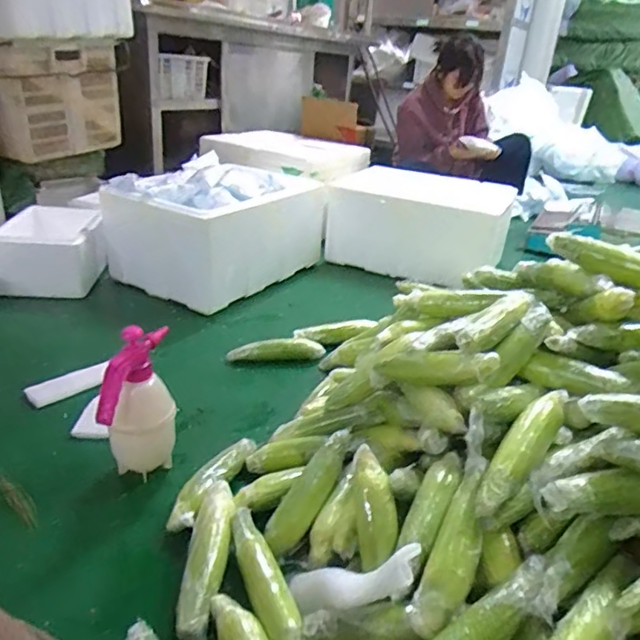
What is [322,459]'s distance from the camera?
2.884 feet

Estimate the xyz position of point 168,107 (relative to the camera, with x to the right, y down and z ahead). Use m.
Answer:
(-0.601, -0.846, 2.126)

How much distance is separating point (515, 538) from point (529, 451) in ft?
0.39

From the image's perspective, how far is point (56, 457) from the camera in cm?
101.8

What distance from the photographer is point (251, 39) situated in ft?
7.63

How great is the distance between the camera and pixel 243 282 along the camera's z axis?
6.087ft

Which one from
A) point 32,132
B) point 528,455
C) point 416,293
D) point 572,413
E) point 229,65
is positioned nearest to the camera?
point 528,455

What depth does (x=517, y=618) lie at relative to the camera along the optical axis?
0.62 meters

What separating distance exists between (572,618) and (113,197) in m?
1.50

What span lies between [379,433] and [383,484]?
0.21 meters

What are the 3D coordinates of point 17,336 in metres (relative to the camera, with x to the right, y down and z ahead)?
(-0.783, 0.043, 1.384)

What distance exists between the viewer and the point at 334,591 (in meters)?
0.69

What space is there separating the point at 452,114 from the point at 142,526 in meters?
1.88

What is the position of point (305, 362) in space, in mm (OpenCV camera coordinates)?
(-36, 107, 1343)

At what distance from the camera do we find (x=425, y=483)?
2.565 ft

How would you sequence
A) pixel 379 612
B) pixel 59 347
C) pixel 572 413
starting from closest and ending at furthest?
pixel 379 612 < pixel 572 413 < pixel 59 347

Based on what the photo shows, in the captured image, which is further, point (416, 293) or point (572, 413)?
point (416, 293)

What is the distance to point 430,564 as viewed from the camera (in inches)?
26.37

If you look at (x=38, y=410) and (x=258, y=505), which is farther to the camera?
(x=38, y=410)

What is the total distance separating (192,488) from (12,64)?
5.426 ft

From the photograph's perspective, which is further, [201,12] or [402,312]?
[201,12]

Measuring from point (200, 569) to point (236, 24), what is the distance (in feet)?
6.90

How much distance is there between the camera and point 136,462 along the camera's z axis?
36.97 inches
